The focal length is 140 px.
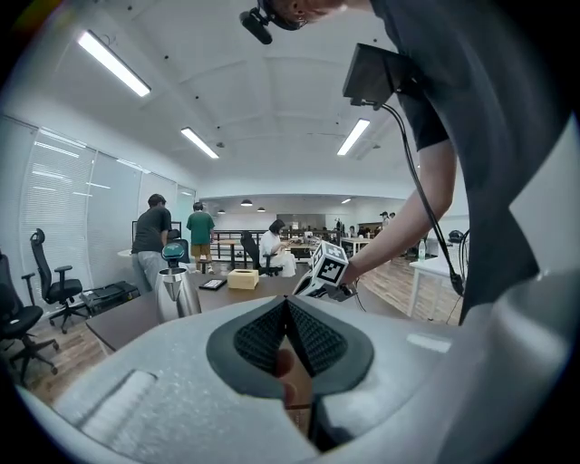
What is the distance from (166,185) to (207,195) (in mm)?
1560

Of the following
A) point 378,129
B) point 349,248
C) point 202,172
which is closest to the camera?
point 378,129

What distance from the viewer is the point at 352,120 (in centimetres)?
261.4

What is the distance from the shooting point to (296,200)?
18.687 feet

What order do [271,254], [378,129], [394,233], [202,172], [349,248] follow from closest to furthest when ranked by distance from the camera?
[394,233] < [271,254] < [378,129] < [202,172] < [349,248]

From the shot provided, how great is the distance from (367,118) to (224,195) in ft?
15.201

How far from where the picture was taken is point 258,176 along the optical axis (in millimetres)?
4219

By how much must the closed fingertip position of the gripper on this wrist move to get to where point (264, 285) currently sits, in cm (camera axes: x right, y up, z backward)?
(-15.3, -28.9, -69.1)

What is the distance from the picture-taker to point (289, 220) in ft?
18.891

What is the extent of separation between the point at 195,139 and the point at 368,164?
16.892ft

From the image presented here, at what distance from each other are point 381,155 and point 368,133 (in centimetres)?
123.7

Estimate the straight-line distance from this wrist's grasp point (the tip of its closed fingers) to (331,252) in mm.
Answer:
219

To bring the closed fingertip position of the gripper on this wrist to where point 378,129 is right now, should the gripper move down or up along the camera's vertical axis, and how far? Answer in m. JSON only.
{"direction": "up", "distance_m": 2.585}

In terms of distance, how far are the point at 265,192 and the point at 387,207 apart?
5088 mm

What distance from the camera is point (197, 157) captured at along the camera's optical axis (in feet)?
12.126

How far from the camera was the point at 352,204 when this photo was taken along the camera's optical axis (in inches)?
216.54

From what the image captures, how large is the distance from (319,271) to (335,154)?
4.970 meters

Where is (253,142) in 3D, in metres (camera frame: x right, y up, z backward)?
(-1.039, 2.653, -3.659)

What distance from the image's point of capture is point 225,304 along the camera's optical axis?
0.549m

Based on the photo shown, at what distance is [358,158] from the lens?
397.2cm

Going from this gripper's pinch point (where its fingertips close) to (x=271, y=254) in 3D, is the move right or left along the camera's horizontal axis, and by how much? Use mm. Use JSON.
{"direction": "left", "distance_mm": 268}

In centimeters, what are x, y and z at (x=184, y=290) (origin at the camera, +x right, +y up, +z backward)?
(-32.6, -19.0, -35.2)

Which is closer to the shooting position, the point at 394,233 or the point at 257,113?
the point at 394,233

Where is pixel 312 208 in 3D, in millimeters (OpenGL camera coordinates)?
(1027, 907, -5656)

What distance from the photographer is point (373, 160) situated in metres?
4.135

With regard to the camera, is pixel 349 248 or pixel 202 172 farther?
pixel 349 248

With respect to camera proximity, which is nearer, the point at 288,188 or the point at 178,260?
the point at 178,260
